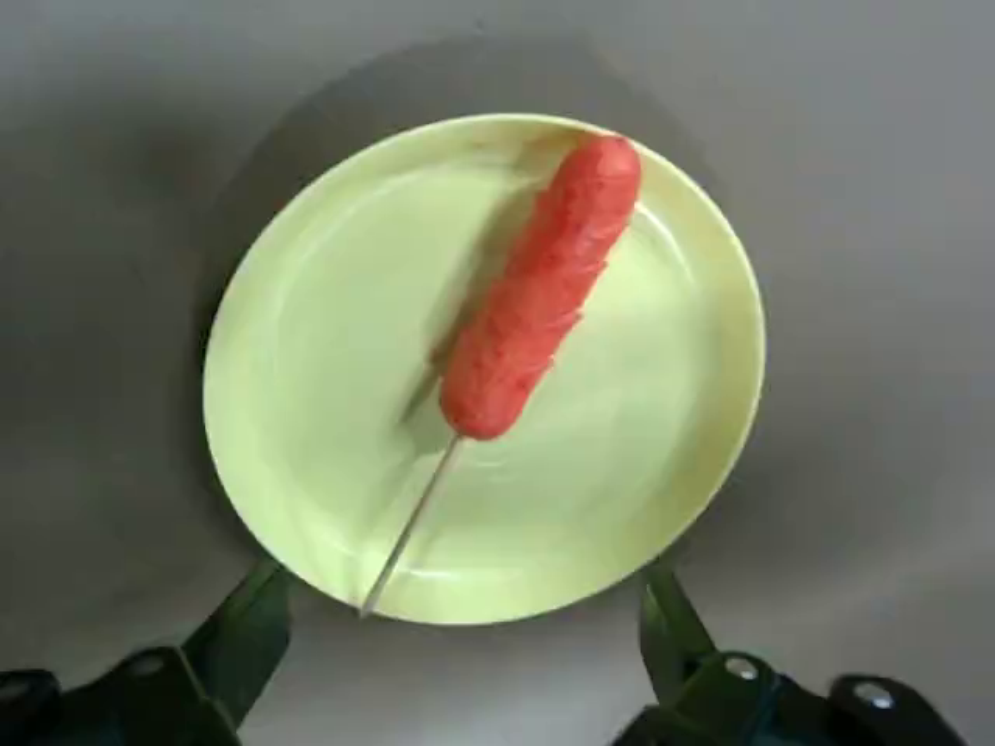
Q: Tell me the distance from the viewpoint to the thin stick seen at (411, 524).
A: Looks like 21.8 cm.
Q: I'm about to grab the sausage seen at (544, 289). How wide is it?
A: roughly 2.4 cm
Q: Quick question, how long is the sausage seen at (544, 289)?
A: Best guess, 9.5 cm.
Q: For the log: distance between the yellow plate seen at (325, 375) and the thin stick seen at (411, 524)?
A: ~6.4 cm
